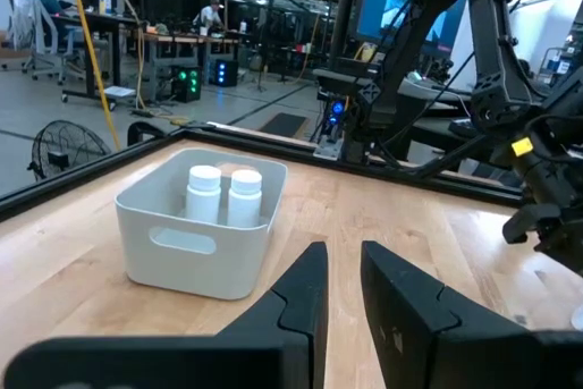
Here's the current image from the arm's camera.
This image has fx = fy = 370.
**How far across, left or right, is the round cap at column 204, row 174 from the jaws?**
Left: 5.1 inches

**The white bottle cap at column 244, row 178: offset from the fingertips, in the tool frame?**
Left: 3.4 inches, down: 3.2 inches, forward: 12.5 inches

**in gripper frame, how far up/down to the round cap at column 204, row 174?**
Down: 2.9 inches

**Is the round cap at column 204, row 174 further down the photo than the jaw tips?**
No

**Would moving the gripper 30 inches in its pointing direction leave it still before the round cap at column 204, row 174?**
No

